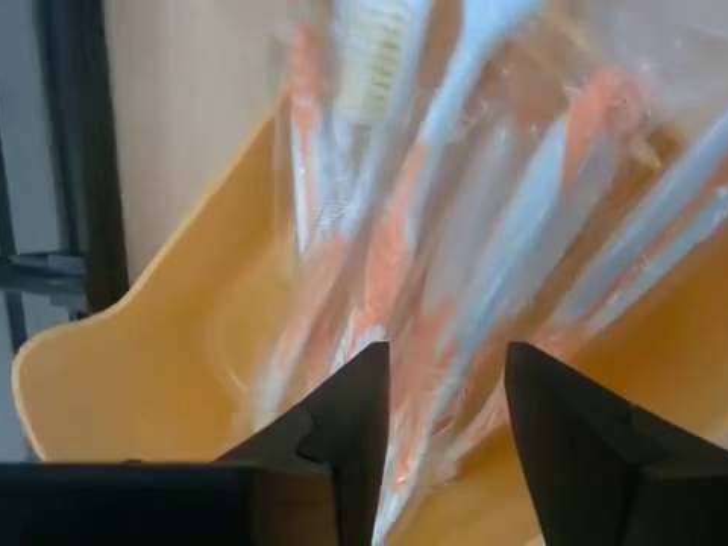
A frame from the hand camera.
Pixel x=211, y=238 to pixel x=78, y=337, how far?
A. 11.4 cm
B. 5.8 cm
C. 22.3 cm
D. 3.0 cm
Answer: B. 5.8 cm
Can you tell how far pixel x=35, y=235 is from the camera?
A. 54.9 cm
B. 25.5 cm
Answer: B. 25.5 cm
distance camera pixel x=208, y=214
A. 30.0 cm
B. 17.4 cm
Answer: B. 17.4 cm
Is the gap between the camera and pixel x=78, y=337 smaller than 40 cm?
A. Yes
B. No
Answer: A. Yes
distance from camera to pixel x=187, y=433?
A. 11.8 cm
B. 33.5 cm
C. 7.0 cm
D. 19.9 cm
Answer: D. 19.9 cm
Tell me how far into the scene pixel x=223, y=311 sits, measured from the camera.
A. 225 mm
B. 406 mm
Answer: A. 225 mm
